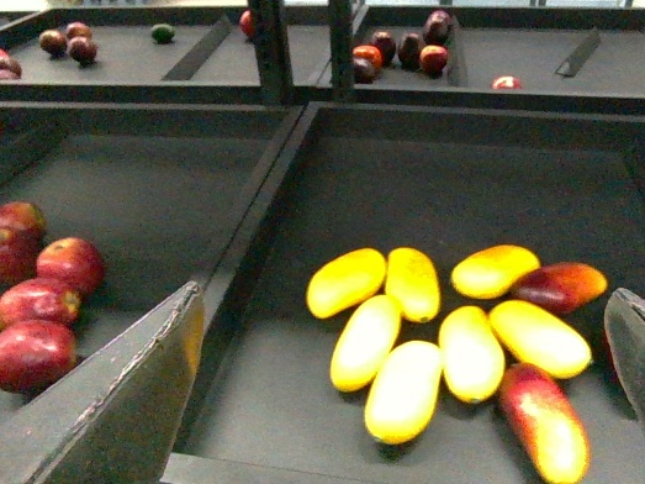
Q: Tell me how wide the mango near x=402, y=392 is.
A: roughly 7 cm
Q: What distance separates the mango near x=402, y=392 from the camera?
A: 48 cm.
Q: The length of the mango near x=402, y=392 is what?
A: 11 cm, roughly.
